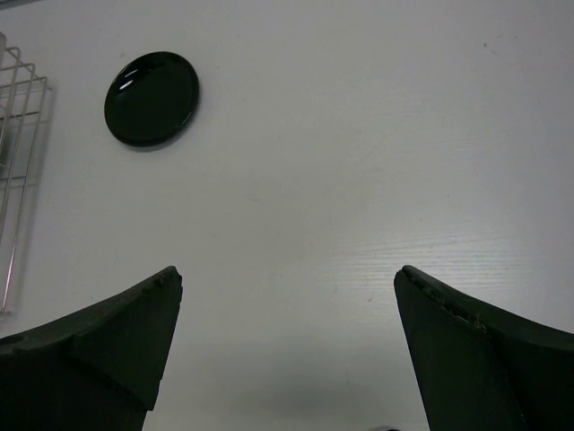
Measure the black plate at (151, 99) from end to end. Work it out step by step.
Real span ≈ 14.6 cm
Endpoints: (115, 136), (188, 63)
Span in pixels = sqrt((188 - 115)^2 + (136 - 63)^2) = 103 px
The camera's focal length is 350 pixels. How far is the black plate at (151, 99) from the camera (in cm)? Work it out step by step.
Depth = focal length * real span / span in pixels = 350 * 14.6 / 103 = 49.6 cm
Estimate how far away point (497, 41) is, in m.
0.411
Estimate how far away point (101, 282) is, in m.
0.460
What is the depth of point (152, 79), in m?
0.513
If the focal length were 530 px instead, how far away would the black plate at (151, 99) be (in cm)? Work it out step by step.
Depth = focal length * real span / span in pixels = 530 * 14.6 / 103 = 75.1 cm
